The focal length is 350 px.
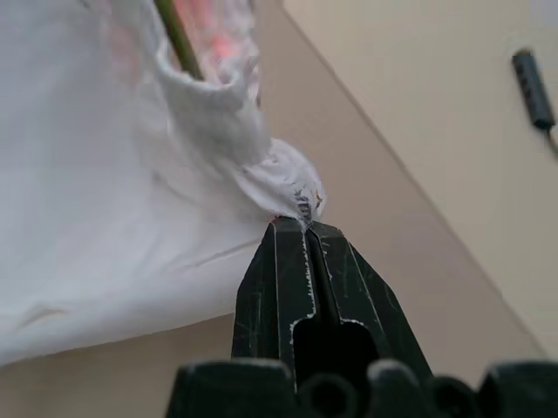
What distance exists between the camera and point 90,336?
0.480 feet

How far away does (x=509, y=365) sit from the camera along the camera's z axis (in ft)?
0.167

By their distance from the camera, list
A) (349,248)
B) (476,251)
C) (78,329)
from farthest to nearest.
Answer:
(476,251)
(78,329)
(349,248)

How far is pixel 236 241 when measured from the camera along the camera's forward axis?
4.57 inches

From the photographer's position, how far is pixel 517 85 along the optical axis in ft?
1.358

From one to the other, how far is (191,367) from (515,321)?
0.310 metres

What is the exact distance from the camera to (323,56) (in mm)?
335

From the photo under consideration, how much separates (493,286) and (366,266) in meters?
0.268

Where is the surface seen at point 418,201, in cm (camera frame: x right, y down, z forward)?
(12.3, -0.4, 29.4)

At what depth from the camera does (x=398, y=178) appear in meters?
0.297

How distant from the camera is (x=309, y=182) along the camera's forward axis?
0.100m

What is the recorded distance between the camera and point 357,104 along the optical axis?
1.053 feet

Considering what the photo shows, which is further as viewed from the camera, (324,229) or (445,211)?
(445,211)

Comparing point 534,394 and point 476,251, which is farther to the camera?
point 476,251

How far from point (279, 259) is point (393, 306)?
0.077ft

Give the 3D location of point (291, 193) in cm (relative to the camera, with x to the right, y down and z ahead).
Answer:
(0.5, -0.3, 9.6)

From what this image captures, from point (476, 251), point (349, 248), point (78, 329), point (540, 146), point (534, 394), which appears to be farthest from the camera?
point (540, 146)

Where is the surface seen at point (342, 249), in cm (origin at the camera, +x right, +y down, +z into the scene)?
(1.4, 0.9, 7.4)

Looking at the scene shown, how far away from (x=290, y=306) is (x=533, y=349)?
0.985 ft

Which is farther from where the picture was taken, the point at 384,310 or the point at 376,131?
the point at 376,131

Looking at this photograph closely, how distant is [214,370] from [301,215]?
53 mm

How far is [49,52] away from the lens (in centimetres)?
23.3
